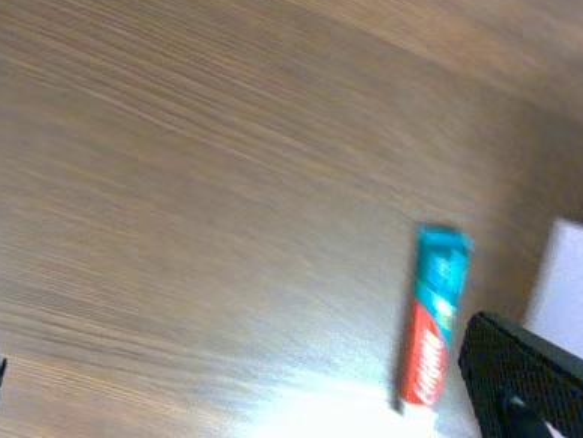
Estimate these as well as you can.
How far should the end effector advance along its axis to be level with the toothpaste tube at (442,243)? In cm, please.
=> 21.4 centimeters
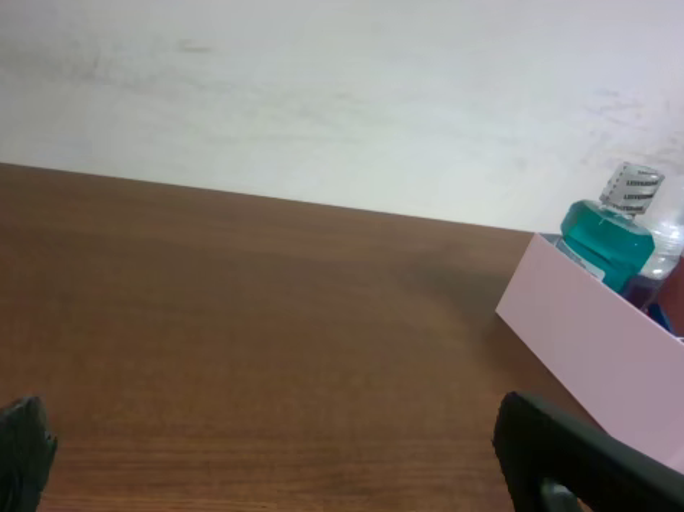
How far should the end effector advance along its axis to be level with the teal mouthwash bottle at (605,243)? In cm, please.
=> 27.5 centimeters
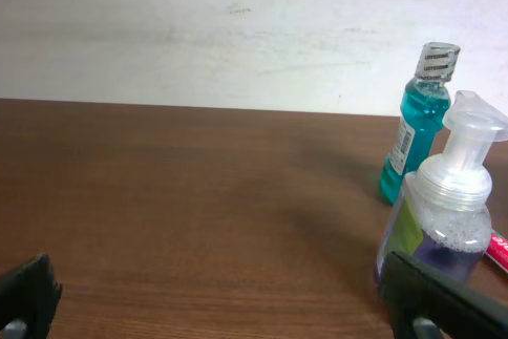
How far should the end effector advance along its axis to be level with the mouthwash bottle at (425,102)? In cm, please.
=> 25.0 centimeters
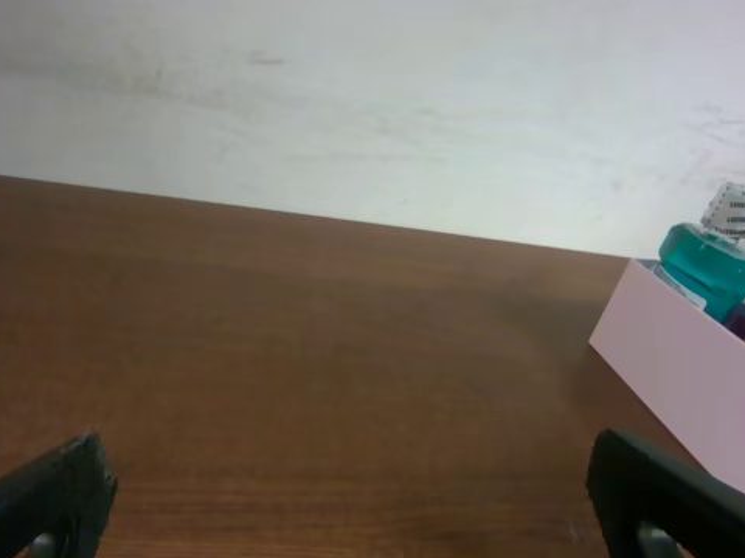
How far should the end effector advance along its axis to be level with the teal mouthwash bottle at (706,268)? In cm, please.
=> 27.5 centimeters
